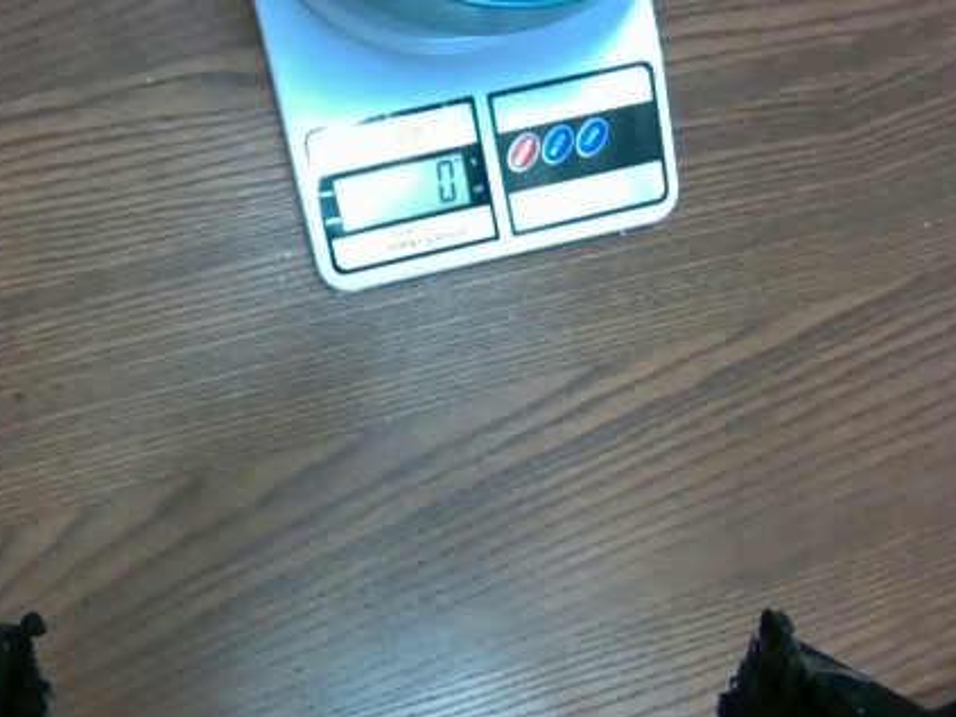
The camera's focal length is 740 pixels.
Prompt: Measured only along the gripper's pointing direction, how far away from the fingertips is the scale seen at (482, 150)? Answer in centimetres.
Response: 23.5 centimeters

Prompt: To point the jaws dead-on at the scale, how much should they move horizontally and vertically in the gripper frame? Answer in centimetres.
Response: 3.2 centimeters right, 3.6 centimeters up

